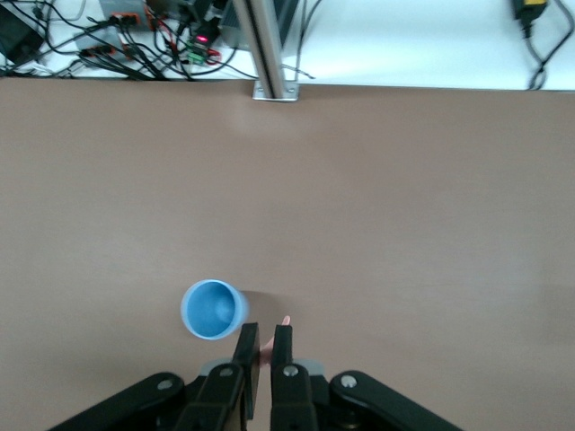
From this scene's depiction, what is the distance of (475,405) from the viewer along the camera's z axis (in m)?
0.491

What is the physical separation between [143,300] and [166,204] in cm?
16.9

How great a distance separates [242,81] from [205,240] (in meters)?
0.313

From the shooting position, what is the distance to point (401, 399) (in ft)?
0.330

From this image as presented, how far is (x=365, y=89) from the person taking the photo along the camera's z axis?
2.072 ft

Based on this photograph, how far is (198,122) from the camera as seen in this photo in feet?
2.143

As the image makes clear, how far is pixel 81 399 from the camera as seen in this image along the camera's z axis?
21.56 inches

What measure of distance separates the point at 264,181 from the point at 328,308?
23.9cm

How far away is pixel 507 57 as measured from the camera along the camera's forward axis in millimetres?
617

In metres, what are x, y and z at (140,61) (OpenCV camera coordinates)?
(-0.300, -0.313, 0.695)

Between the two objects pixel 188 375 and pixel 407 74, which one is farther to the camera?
pixel 407 74

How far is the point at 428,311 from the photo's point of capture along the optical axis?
52.9 cm

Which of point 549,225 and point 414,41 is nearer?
point 549,225

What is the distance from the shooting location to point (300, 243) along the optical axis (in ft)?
1.889

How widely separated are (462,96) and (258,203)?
15.94 inches

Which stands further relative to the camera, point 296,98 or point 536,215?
point 296,98

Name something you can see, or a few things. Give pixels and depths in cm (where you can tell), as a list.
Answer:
- chopstick (284, 321)
- blue cup (213, 310): 53.3 cm

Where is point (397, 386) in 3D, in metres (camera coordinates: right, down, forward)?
(0.158, 0.249, 0.507)
